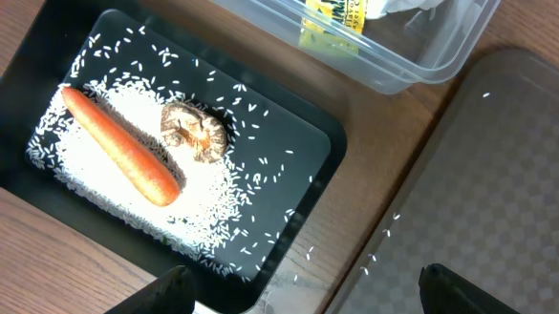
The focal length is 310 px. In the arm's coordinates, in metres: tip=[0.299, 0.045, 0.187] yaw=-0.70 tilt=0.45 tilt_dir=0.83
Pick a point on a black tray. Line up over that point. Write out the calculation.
Black tray: pixel (50, 49)
Going straight down, the gripper lands at: (301, 207)
Gap right in the image ≈ -0.222 m
Gap up in the image ≈ 0.137 m
Image right, in the arm's axes = (cos(yaw), sin(yaw)) = (cos(-0.70), sin(-0.70)) = (0.765, -0.644)
Image up, in the arm's axes = (-sin(yaw), cos(yaw)) = (0.644, 0.765)
Move = gap right × image right + gap up × image up = -0.222 × (0.765, -0.644) + 0.137 × (0.644, 0.765) = (-0.082, 0.248) m
Target = tip + move = (0.299, 0.045) + (-0.082, 0.248) = (0.217, 0.293) m
Length of the move = √((-0.082)² + 0.248²) = 0.261 m
Lined up before moving (within 0.02 m)? 0.261 ≥ 0.02, so no
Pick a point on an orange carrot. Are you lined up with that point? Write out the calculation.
Orange carrot: pixel (147, 173)
Going straight down, the gripper lands at: (301, 207)
Gap right in the image ≈ -0.132 m
Gap up in the image ≈ 0.030 m
Image right, in the arm's axes = (cos(yaw), sin(yaw)) = (cos(-0.70), sin(-0.70)) = (0.765, -0.644)
Image up, in the arm's axes = (-sin(yaw), cos(yaw)) = (0.644, 0.765)
Move = gap right × image right + gap up × image up = -0.132 × (0.765, -0.644) + 0.030 × (0.644, 0.765) = (-0.082, 0.108) m
Target = tip + move = (0.299, 0.045) + (-0.082, 0.108) = (0.217, 0.153) m
Length of the move = √((-0.082)² + 0.108²) = 0.136 m
Lined up (within 0.02 m)? 0.136 ≥ 0.02, so no
